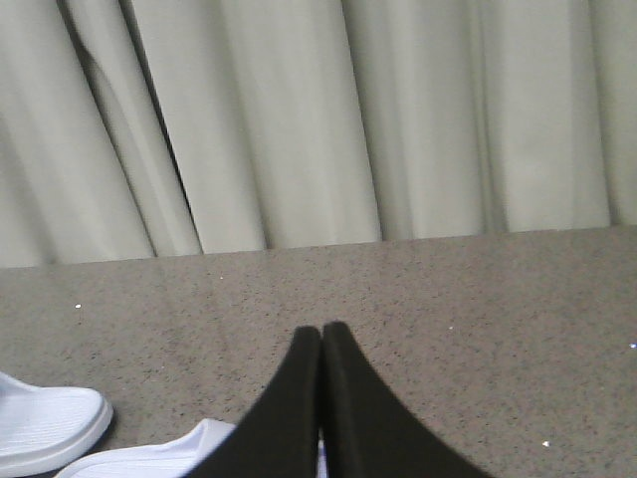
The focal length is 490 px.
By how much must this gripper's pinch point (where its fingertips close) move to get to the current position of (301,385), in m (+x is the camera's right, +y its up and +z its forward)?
(-0.004, 0.004, -0.032)

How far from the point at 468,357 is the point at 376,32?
38.0 cm

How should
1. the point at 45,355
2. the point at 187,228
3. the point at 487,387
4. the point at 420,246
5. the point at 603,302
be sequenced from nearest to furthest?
1. the point at 487,387
2. the point at 603,302
3. the point at 45,355
4. the point at 420,246
5. the point at 187,228

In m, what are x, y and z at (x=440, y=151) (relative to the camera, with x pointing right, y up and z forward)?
(0.150, 0.097, 0.619)

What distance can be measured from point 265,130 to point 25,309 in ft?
1.282

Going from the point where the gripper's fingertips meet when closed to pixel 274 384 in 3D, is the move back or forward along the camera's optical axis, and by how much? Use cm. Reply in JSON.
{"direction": "back", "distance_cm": 3.1}

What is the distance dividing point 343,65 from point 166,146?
26.3 centimetres

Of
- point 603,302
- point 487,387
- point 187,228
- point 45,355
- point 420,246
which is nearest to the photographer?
point 487,387

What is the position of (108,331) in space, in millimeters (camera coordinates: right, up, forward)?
(-246, -118, 567)

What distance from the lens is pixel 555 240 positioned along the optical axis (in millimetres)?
613

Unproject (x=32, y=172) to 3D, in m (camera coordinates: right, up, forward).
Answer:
(-0.426, 0.082, 0.722)

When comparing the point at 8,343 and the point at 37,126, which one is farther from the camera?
the point at 37,126

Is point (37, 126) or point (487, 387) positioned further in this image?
point (37, 126)

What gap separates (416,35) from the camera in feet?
1.849

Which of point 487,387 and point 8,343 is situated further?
point 8,343

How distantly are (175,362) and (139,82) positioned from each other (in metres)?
0.357

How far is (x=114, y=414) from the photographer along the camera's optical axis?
1.457ft

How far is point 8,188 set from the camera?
0.721m

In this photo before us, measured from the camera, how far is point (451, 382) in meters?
0.421

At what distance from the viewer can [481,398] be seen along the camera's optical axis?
400 millimetres

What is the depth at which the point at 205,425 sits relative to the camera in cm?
34.3

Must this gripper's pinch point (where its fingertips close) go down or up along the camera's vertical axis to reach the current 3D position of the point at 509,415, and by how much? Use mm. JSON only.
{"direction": "down", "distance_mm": 114}

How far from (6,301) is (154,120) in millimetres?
319

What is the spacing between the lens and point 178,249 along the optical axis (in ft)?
2.373

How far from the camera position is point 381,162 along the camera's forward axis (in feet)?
2.126

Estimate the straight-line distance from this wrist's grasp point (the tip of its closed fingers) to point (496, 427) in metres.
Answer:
0.311

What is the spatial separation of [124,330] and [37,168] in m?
0.317
